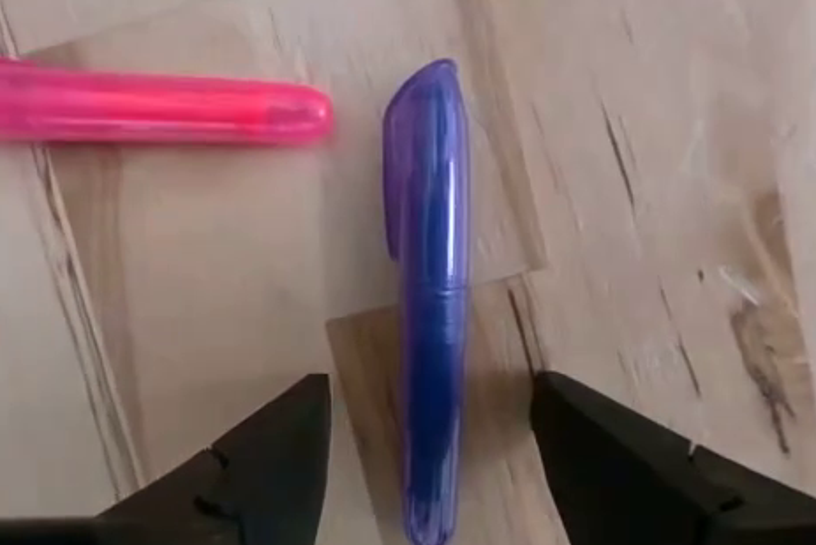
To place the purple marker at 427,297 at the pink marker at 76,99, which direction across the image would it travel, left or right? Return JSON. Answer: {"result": "left"}
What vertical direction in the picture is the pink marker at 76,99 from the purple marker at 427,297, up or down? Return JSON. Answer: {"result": "up"}
